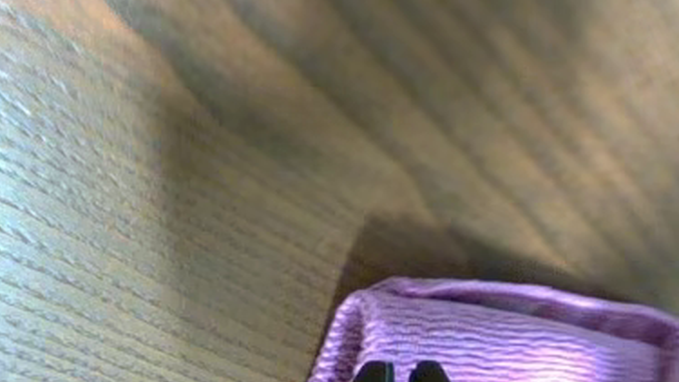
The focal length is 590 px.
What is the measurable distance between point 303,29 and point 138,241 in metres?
0.060

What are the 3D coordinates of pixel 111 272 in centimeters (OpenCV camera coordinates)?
(-4.9, 1.8, 13.3)

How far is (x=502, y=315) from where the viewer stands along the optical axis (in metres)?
0.160

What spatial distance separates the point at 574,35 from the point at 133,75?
0.389 feet

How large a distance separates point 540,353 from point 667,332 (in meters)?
0.061

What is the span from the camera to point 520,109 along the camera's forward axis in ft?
0.533

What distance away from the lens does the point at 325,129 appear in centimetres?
14.3

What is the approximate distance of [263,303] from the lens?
0.148 meters

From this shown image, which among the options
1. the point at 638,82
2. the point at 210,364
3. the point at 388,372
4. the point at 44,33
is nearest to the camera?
the point at 388,372

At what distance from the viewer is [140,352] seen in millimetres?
140

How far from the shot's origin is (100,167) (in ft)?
0.417

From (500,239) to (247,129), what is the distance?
8.2 centimetres

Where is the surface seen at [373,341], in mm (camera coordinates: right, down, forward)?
(9, 38, 148)

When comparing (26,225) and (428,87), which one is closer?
(26,225)

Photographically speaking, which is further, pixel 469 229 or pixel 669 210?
pixel 669 210

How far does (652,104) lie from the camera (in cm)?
18.1

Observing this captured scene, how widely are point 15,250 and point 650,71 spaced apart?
7.07 inches

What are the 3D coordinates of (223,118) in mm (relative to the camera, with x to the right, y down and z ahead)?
(-25, -16, 134)

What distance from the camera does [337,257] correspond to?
0.500ft

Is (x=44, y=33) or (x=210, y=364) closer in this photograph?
(x=44, y=33)

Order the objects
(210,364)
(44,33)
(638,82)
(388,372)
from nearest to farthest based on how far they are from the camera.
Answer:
(388,372) → (44,33) → (210,364) → (638,82)

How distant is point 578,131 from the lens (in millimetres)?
172
